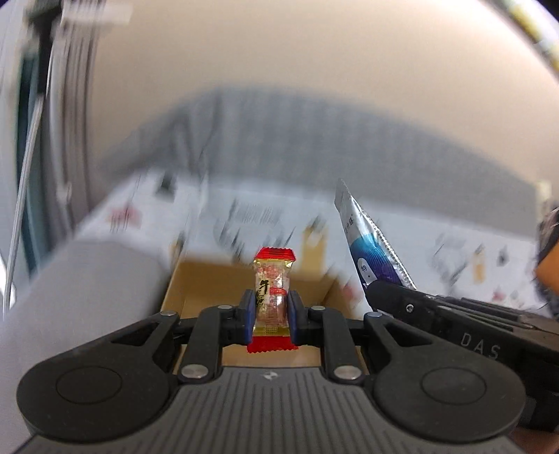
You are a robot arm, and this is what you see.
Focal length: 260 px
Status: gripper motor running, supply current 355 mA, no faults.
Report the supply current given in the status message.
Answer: The supply current is 355 mA.
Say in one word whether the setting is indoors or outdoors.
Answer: Indoors
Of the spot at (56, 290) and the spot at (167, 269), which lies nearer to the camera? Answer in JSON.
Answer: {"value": "spot at (56, 290)"}
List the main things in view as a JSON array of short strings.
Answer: ["robot gripper", "small container with a red label or contents", "tan box", "shiny blue and silver object", "grey panels"]
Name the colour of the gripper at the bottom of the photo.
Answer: Black
